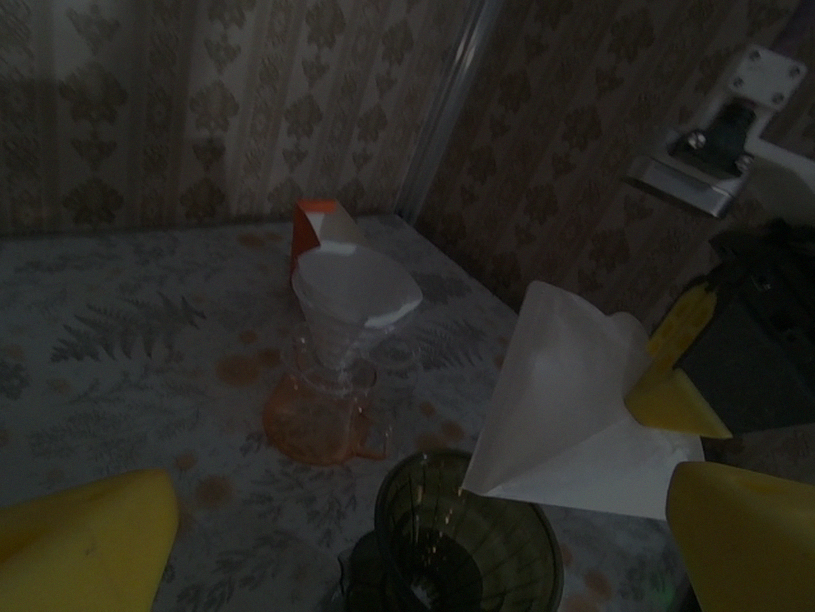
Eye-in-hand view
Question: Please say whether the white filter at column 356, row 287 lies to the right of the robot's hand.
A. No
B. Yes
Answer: A. No

